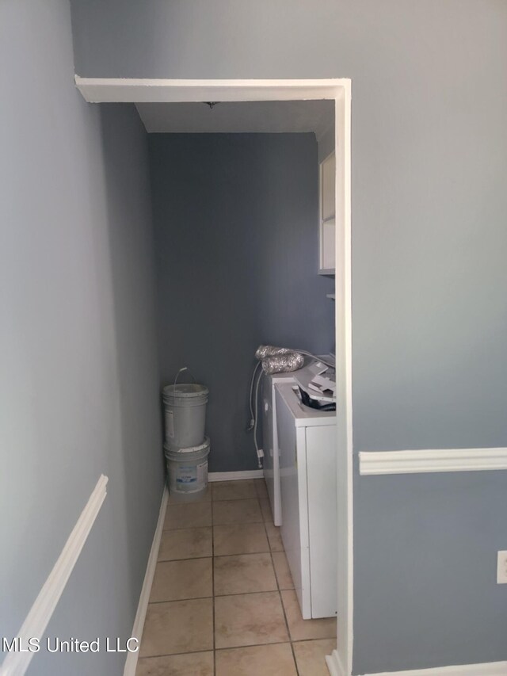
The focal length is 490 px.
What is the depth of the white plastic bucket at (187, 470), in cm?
312.1
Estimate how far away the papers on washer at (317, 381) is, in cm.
256.1
